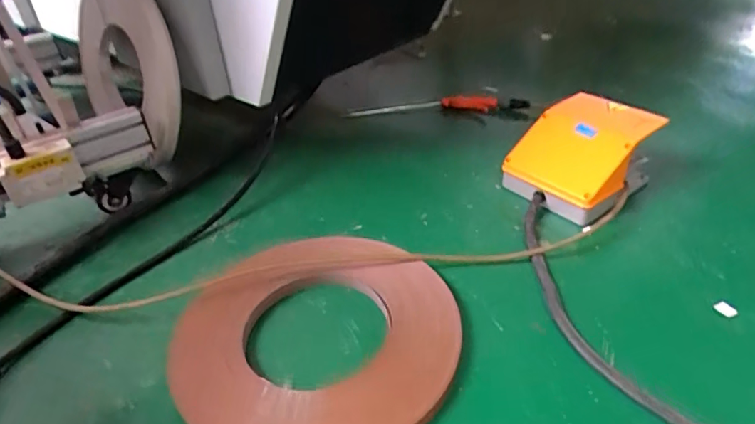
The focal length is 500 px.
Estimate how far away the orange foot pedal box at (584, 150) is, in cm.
92.3
